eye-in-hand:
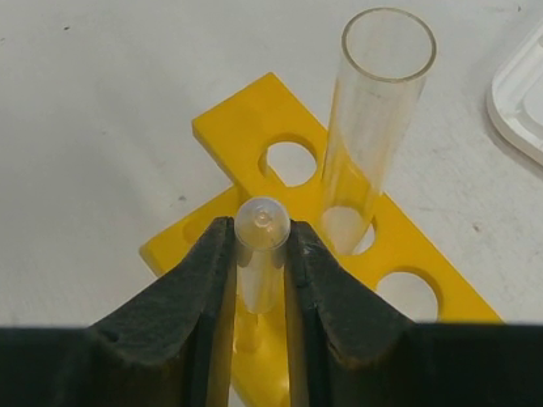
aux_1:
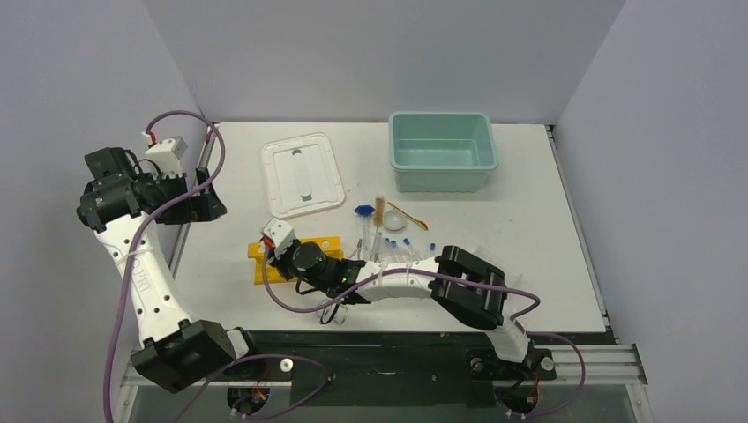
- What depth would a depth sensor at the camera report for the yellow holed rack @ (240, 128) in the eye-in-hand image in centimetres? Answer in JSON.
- {"estimate_cm": 20.9}
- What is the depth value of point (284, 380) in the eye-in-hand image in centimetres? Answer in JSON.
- {"estimate_cm": 22.1}
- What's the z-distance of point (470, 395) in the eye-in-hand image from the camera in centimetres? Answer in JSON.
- {"estimate_cm": 3.2}
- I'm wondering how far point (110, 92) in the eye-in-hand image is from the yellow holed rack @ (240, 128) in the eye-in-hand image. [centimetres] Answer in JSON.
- {"estimate_cm": 14.3}
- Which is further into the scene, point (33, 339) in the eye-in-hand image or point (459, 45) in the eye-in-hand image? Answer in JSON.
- {"estimate": "point (459, 45) in the eye-in-hand image"}
